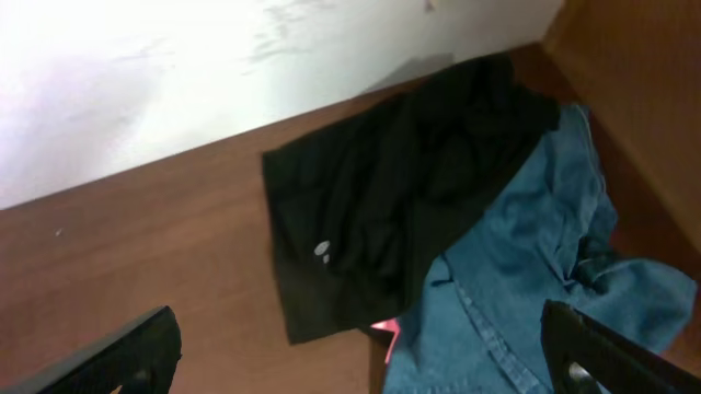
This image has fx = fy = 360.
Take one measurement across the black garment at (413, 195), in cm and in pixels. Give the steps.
Actual size ~ 35.2 cm
Edge pixels: (275, 260), (539, 137)
Apparent size = sqrt((539 - 275)**2 + (260 - 137)**2) = 291 px
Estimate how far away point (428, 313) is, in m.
0.350
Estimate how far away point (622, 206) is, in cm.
48.1
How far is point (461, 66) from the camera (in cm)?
42.6
